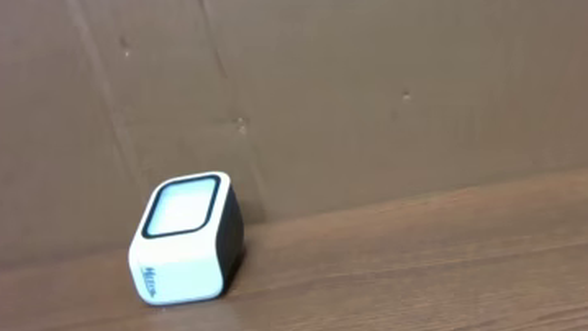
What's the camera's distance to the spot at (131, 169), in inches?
26.6 inches
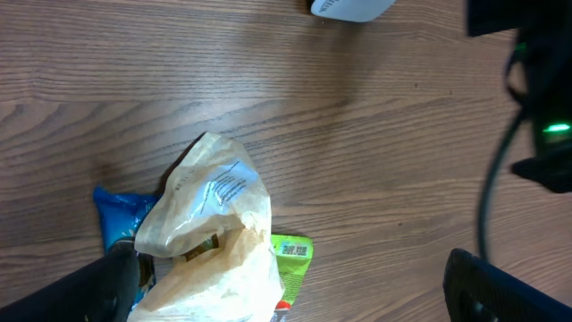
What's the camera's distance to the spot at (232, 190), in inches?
9.7 inches
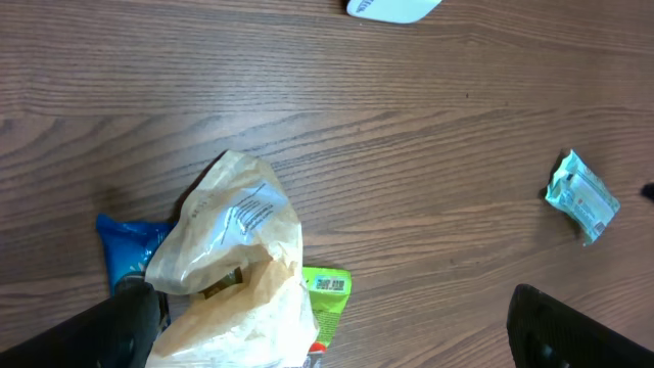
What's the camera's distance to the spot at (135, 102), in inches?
10.6 inches
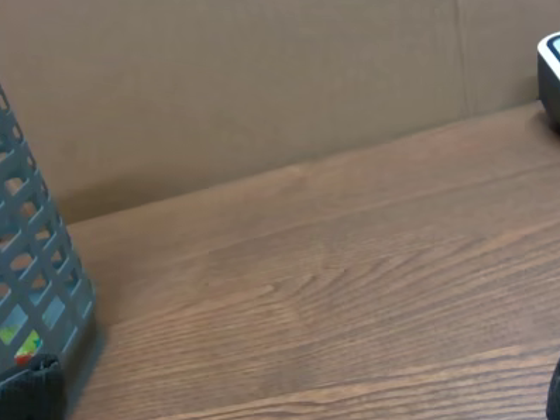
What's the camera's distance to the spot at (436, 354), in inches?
11.4 inches
